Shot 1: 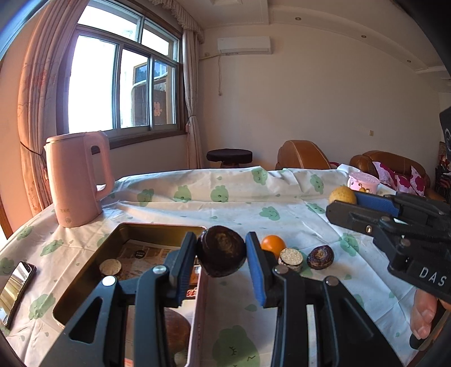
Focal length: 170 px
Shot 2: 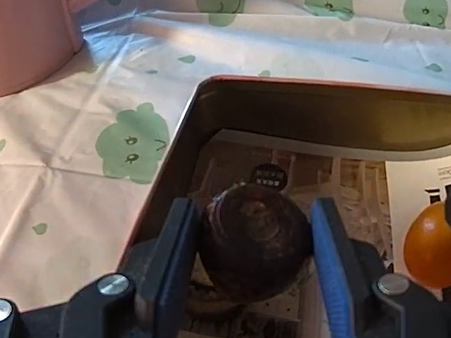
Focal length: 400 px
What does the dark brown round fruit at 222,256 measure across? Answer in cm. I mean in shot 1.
About 3.3 centimeters

